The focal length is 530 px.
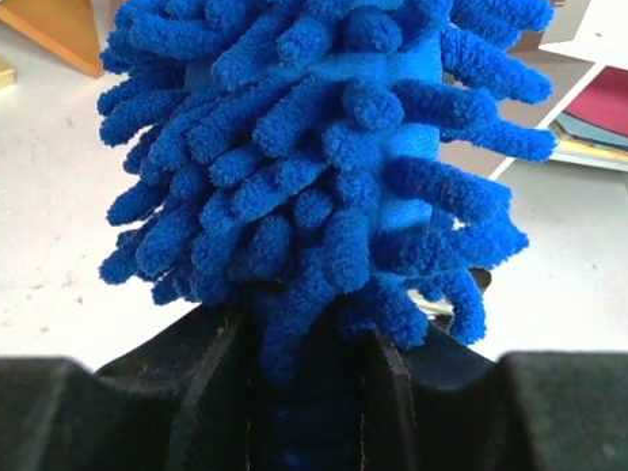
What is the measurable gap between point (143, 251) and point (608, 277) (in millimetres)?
700

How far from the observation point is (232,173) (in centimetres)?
8.7

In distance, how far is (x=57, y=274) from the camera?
0.451 meters

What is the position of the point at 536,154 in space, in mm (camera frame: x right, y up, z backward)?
(41, 15, -96)

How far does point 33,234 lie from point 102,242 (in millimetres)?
58

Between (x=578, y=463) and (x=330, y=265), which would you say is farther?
(x=330, y=265)

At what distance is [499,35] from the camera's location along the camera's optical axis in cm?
9.9

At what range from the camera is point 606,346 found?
0.607m

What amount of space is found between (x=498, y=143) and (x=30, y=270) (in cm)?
44.5

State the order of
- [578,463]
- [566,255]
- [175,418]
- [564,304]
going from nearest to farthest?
1. [578,463]
2. [175,418]
3. [564,304]
4. [566,255]

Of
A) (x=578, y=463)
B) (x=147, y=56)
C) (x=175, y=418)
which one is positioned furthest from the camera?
(x=147, y=56)

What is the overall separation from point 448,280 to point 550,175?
716 mm

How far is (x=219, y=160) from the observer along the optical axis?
0.289 feet

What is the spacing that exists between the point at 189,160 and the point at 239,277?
2.3cm

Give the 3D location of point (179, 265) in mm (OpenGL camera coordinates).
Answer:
(-26, -6, -104)

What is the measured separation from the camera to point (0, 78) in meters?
0.516

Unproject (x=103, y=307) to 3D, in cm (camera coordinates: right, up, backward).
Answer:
(-17.7, -6.0, -45.0)

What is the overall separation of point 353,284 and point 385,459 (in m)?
0.025

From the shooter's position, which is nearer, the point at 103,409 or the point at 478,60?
the point at 103,409

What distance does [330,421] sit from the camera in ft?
0.324

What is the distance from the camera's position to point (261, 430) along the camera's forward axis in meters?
0.100

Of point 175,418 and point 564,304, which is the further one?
point 564,304

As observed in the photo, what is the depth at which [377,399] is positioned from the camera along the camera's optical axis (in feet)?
0.272
